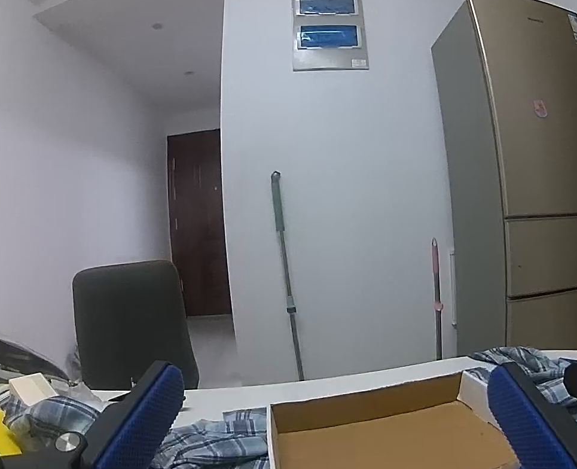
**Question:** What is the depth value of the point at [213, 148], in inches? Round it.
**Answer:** 161 in

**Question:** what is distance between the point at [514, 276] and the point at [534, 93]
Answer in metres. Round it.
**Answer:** 0.61 m

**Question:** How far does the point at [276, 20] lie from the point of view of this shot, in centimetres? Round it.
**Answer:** 148 cm

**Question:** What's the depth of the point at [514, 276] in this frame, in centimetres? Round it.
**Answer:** 96 cm

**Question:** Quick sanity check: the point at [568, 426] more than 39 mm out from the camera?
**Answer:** Yes

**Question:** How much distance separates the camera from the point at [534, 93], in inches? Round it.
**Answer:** 37 in

